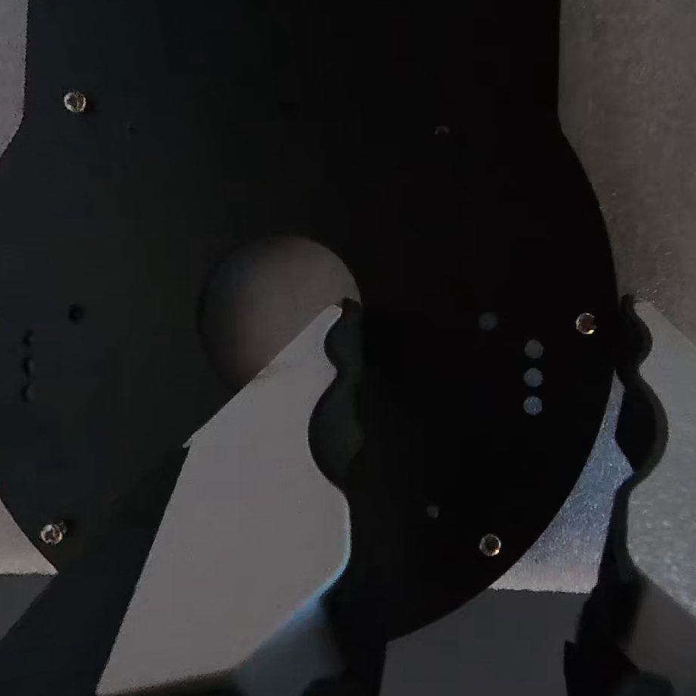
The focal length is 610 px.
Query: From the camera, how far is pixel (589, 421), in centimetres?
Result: Roughly 13.3 centimetres from the viewpoint.
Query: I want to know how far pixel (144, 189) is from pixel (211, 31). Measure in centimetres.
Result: The distance is about 4.2 centimetres.
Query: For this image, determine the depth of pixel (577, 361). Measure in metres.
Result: It's roughly 0.135 metres from the lens.
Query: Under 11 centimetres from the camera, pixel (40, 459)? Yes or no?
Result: no
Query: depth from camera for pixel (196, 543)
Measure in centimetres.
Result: Approximately 8.2 centimetres.
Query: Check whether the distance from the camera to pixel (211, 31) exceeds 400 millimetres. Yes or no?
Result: no
